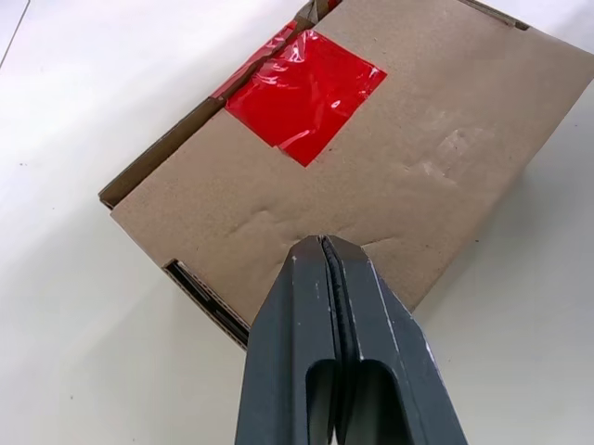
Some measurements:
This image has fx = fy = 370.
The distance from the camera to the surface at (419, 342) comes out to 62 millimetres.
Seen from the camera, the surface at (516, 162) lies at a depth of 110 millimetres.
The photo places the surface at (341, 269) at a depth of 76 millimetres.
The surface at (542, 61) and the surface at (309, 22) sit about 81 millimetres from each other.
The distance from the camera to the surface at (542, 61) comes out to 122 millimetres.
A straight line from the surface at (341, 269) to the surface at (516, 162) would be 73 millimetres long.
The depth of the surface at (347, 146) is 113 millimetres.
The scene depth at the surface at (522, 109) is 117 millimetres.
